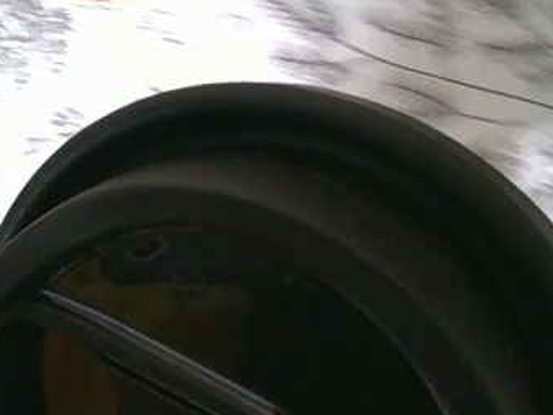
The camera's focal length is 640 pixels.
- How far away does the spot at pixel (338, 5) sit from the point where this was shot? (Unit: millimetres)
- The depth is 175 mm.
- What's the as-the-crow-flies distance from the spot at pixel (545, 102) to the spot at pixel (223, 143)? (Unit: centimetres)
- Roughly 11.3 cm in a straight line.
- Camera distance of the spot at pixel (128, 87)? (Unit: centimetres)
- 19.9 cm, roughly.
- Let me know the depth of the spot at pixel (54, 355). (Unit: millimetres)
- Approximately 83 mm.
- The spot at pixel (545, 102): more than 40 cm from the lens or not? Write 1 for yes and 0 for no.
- 0
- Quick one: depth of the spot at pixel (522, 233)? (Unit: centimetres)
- Somewhere near 7.3 cm.
